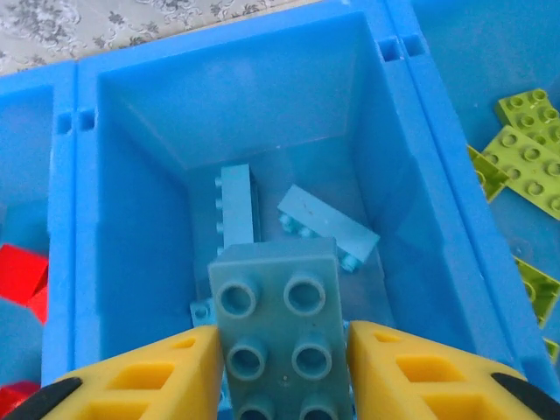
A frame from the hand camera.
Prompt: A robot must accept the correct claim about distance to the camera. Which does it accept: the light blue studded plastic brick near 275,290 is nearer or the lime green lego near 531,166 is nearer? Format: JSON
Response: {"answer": "the light blue studded plastic brick is nearer"}

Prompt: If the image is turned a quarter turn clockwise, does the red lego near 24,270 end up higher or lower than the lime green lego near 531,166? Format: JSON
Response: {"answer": "higher"}

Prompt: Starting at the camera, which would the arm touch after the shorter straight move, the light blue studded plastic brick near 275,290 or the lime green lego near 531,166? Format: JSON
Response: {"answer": "the light blue studded plastic brick"}

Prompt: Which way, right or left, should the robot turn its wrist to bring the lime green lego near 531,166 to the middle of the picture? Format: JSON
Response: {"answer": "right"}

